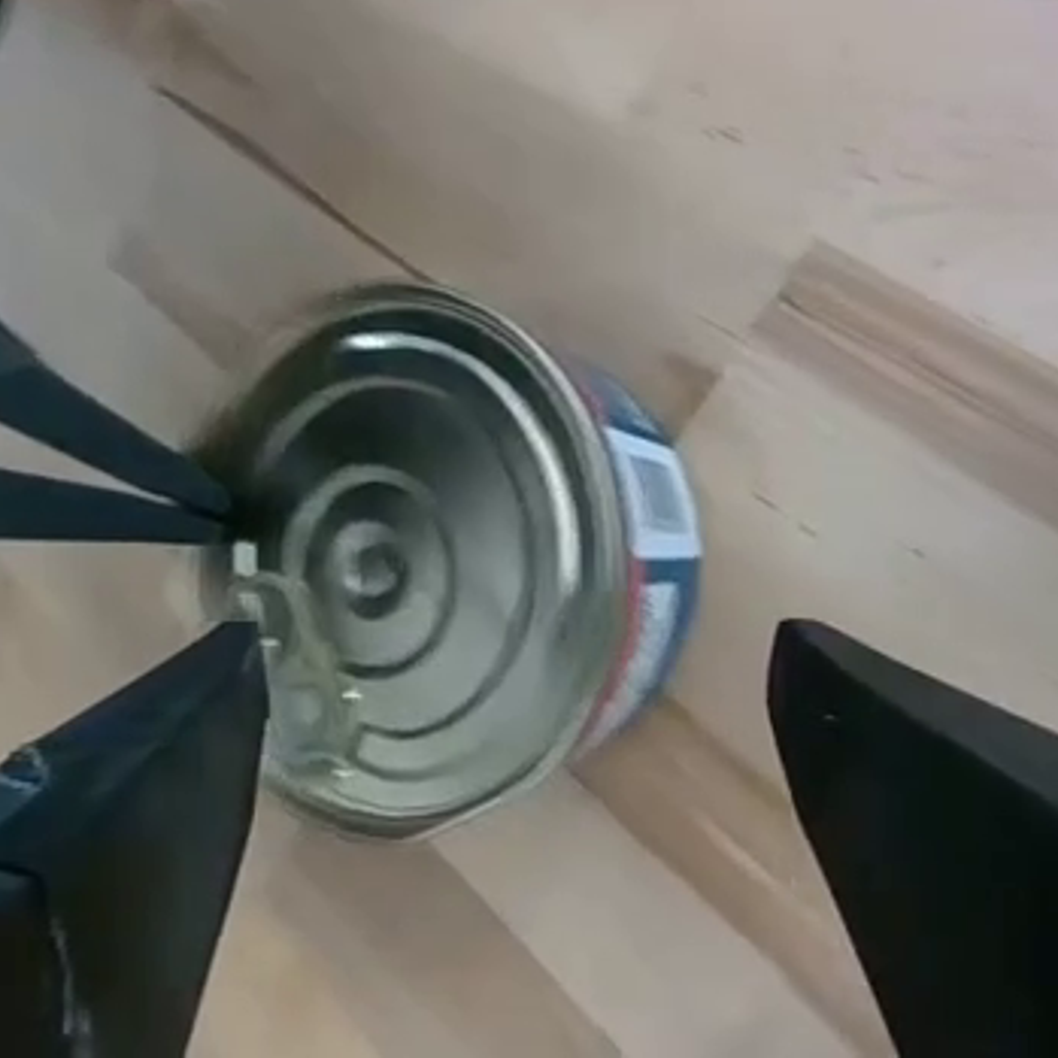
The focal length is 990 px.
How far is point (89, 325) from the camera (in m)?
0.26
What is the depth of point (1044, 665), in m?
0.14
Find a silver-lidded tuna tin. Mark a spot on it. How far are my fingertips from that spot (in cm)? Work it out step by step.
Where the fingertips would meet: at (542, 677), depth: about 10.9 cm
Silver-lidded tuna tin: at (462, 568), depth: about 14.5 cm
Ahead = object depth - fingertip depth = 14.5 - 10.9 = 3.6 cm
Right of the fingertips: about -0.8 cm
Down from the fingertips: about -1.0 cm
Total distance = sqrt(ahead^2 + right^2 + down^2) = sqrt(3.6^2 + (-0.8)^2 + (-1.0)^2) = 3.8 cm
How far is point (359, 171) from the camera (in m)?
0.21
